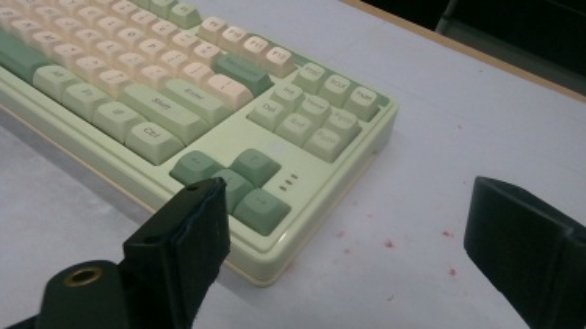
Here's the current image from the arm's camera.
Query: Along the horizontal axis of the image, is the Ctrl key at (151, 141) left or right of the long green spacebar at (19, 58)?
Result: right
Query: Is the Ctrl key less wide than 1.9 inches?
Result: yes
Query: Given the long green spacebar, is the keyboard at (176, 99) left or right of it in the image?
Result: right
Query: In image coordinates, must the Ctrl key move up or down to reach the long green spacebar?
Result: up
